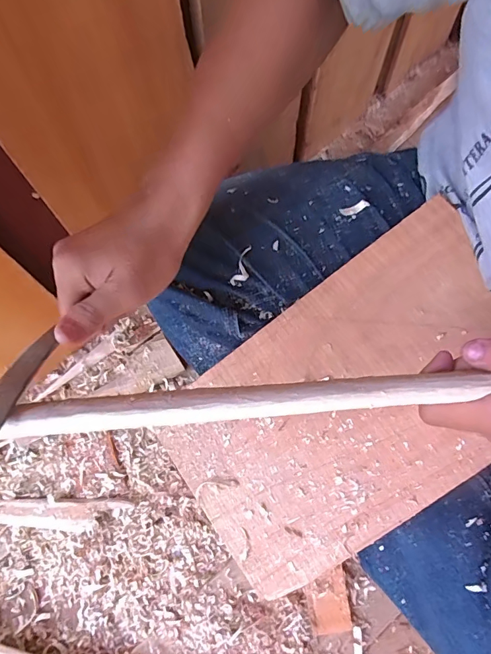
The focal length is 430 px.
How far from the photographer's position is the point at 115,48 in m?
0.35

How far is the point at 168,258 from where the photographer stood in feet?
0.97

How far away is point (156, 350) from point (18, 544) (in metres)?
0.29

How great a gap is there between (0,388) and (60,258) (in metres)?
0.09

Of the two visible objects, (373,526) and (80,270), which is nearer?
(80,270)

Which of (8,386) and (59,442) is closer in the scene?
(8,386)

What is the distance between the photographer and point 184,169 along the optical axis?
11.78 inches

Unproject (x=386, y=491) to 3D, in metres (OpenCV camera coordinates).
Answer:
(0.113, 0.133, 0.324)

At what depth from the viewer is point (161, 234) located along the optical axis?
291mm

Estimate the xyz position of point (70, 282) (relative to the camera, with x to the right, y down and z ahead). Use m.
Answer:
(-0.111, -0.026, 0.278)

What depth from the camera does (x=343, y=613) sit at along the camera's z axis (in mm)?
450

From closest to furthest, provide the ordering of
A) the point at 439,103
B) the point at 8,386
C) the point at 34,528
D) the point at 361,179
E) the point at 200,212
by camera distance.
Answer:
the point at 8,386, the point at 200,212, the point at 361,179, the point at 34,528, the point at 439,103

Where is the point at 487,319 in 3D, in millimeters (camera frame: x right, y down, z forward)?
(196, -4, 347)

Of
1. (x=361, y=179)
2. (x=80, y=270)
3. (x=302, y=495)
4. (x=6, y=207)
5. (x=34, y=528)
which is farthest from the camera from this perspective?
(x=34, y=528)

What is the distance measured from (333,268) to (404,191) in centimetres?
11.0

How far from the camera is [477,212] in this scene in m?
0.33

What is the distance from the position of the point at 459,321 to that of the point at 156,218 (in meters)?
0.25

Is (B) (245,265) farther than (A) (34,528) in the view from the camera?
No

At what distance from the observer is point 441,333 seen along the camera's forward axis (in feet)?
1.16

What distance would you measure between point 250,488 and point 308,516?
5.4 centimetres

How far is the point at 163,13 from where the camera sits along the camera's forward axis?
34.4 cm

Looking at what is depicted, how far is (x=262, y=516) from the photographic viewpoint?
34.1 cm

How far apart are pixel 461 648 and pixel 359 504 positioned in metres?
0.12
